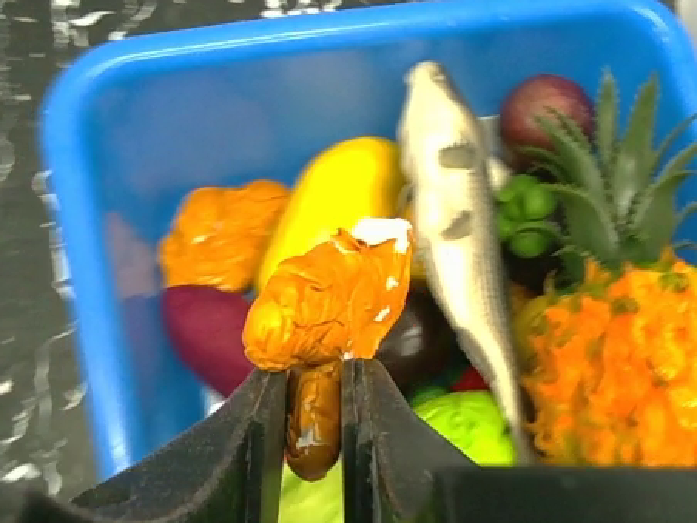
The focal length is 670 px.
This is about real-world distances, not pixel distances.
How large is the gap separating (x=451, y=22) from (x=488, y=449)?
0.196m

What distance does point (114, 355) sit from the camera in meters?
0.256

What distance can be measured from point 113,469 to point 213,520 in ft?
0.665

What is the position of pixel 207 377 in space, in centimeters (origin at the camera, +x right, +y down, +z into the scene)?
(-7.3, 6.0, 34.4)

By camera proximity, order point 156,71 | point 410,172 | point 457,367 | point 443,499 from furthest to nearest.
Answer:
point 457,367 → point 410,172 → point 156,71 → point 443,499

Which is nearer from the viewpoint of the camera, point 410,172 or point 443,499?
point 443,499

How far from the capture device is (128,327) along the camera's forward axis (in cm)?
27.5

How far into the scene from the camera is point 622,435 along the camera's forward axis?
0.804 feet

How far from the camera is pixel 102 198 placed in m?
0.281

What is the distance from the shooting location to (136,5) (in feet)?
1.438

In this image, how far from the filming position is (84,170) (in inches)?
10.84

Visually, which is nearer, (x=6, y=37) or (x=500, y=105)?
(x=500, y=105)

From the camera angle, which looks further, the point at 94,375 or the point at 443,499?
the point at 94,375

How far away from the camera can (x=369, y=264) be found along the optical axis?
0.519ft

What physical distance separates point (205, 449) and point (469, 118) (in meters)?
0.266

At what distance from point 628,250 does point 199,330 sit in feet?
0.674

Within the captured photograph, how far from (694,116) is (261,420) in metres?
0.280

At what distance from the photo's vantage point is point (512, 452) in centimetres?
28.8

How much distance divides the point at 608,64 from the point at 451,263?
0.144m

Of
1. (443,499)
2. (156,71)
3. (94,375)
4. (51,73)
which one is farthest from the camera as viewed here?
(51,73)

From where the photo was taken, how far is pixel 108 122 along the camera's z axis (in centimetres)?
29.9

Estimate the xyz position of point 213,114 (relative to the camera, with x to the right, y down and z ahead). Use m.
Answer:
(-0.067, -0.072, 0.336)

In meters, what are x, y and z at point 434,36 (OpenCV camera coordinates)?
(0.040, -0.106, 0.321)
